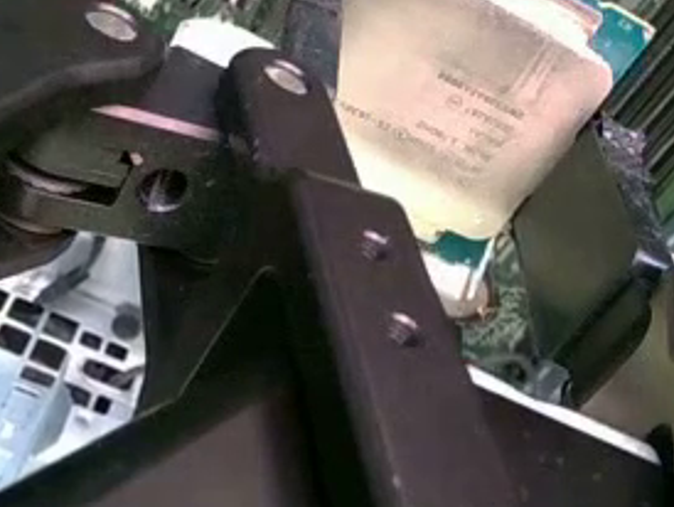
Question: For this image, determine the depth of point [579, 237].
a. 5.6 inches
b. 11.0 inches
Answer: a. 5.6 inches

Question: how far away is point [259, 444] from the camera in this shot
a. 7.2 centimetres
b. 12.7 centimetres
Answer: a. 7.2 centimetres

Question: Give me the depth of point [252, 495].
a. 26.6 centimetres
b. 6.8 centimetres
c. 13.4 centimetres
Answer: b. 6.8 centimetres

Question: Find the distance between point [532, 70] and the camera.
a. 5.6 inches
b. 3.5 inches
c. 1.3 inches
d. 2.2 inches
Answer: a. 5.6 inches

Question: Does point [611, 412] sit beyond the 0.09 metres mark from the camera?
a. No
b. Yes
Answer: b. Yes

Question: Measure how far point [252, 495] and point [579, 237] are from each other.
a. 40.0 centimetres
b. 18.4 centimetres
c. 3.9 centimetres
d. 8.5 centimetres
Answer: d. 8.5 centimetres

